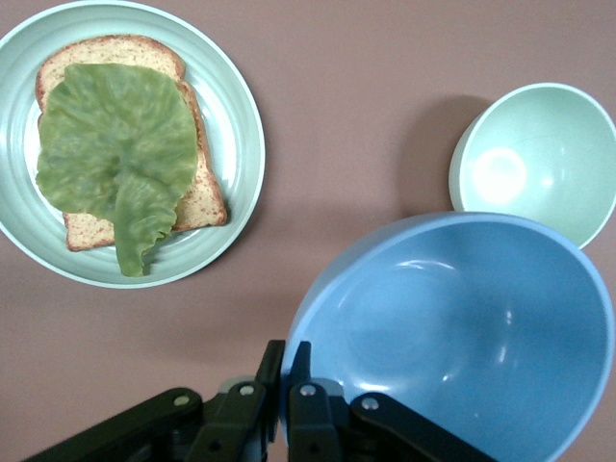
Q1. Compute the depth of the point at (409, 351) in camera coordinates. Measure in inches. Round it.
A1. 8 inches

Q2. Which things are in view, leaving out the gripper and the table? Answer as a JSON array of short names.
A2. ["light green plate", "bread", "green leaf", "light green bowl", "blue bowl"]

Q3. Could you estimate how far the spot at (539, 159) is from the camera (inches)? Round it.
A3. 13 inches

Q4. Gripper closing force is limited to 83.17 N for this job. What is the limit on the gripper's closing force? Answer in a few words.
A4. 83.17 N

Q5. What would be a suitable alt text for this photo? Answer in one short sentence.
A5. A black gripper reaches the rim of a blue bowl near a smaller green bowl and a plate of bread topped with a leaf.

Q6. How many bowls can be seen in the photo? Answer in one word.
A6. Two

